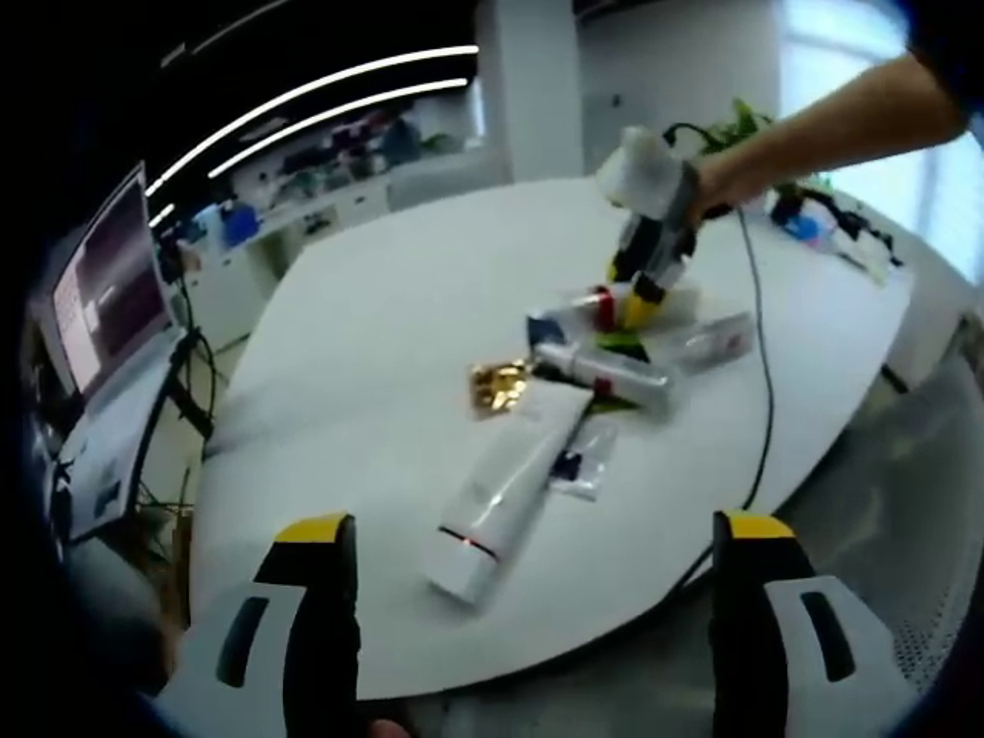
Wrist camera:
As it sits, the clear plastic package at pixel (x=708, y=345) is 33 millimeters tall.
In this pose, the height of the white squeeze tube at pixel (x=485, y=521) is 30 millimeters.
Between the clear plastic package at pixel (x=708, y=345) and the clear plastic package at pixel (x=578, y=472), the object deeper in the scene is the clear plastic package at pixel (x=708, y=345).
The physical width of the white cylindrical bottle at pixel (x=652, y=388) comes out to 35 millimeters.
